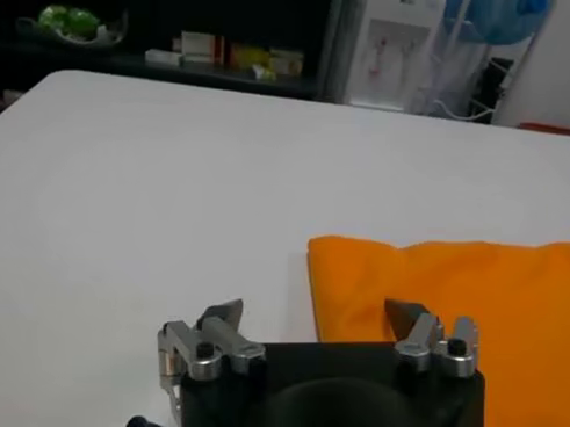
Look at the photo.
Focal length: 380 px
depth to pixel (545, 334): 25.6 cm
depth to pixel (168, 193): 33.9 cm
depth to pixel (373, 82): 152.1 cm
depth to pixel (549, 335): 25.6 cm
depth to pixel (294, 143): 44.8 cm
